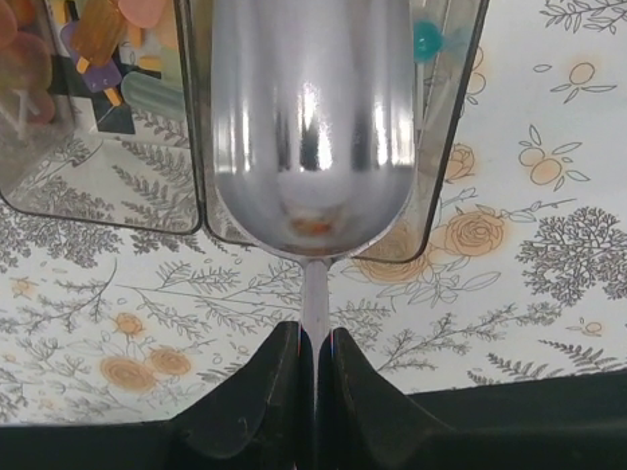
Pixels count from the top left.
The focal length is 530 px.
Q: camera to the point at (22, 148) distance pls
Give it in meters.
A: The estimated depth of the point at (22, 148) from the camera is 0.213 meters.
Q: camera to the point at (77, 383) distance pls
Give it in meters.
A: The estimated depth of the point at (77, 383) from the camera is 0.381 meters.
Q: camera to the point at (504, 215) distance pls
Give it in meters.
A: The estimated depth of the point at (504, 215) from the camera is 0.239 meters.
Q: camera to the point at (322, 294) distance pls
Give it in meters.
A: The estimated depth of the point at (322, 294) from the camera is 0.136 meters.
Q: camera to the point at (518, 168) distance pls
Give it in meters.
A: The estimated depth of the point at (518, 168) from the camera is 0.224 meters.
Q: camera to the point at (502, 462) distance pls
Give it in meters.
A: The estimated depth of the point at (502, 462) from the camera is 0.032 meters.
